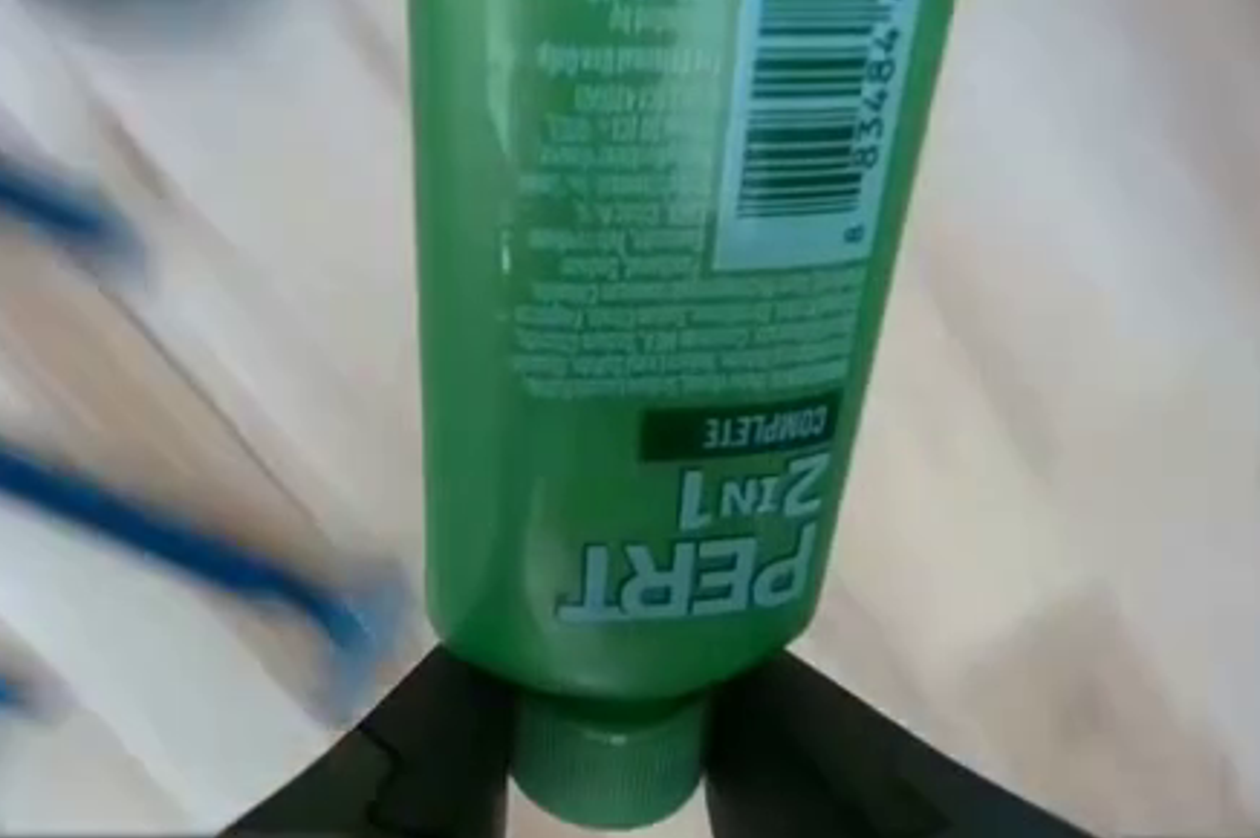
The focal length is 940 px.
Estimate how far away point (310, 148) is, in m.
0.217
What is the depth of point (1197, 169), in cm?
21.4
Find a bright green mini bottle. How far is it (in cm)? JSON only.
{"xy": [631, 316], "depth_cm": 6.9}
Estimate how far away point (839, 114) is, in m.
0.065
